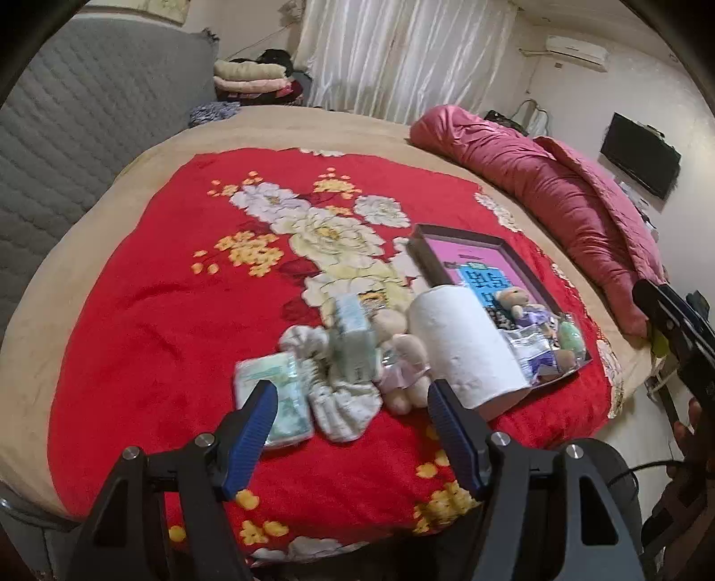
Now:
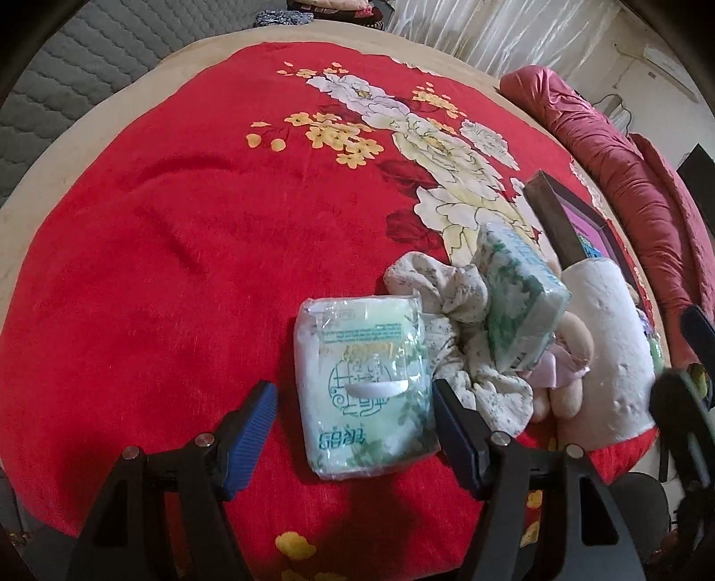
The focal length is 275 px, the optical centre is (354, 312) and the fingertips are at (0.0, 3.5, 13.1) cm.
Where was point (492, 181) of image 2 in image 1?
[372, 250]
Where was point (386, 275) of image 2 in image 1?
[278, 342]
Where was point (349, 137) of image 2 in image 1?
[259, 250]
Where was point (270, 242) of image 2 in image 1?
[215, 335]
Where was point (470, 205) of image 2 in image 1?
[346, 279]
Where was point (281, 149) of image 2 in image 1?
[215, 271]
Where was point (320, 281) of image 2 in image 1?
[244, 353]
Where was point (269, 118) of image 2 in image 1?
[205, 245]
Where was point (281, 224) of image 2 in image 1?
[220, 324]
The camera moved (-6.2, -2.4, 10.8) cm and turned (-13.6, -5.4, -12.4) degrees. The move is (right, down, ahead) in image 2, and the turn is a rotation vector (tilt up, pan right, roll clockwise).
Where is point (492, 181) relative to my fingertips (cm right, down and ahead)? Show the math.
Same point in image 1: (372, 250)
Lens distortion: too large to triangulate
Depth ≈ 25.4 cm
Right of the camera ≈ 15.5 cm
Down from the camera ≈ -14.6 cm
From the fingertips = (right, down, depth) − fingertips = (15.5, -14.6, 25.4) − (0.0, 3.5, 13.1) = (15.5, -18.1, 12.3) cm
Is that point where the fingertips would close? no
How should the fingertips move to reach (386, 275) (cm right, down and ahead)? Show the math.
Same point in image 1: (278, 342)
Lens distortion: small
Corrected for the turn = (278, 342) rotated by (13.6, 5.4, 12.4) degrees = (307, 263)
Disparity in x = 307 − 386 = -79 px
Pixels from centre = 307 − 354 = -47 px
Depth = (focal length × move right − pixels from centre × move ahead) / disparity = (275 × (-6.2) − (-47) × 10.8) / (-79) = (-1705 − (-507.6)) / (-79) = -1197.4 / (-79) = 15.2 cm
Right of the camera = (x − centre x) × depth / focal length = (386 − 354) × 15.2 / 275 = 1.8 cm
Down from the camera = (y − centre y) × depth / focal length = (275 − 312) × 15.2 / 275 = -2.0 cm
From the fingertips = (right, down, depth) − fingertips = (1.8, -2.0, 15.2) − (0.0, 3.5, 13.1) = (1.8, -5.5, 2.1) cm
Is that point where the fingertips would close? no
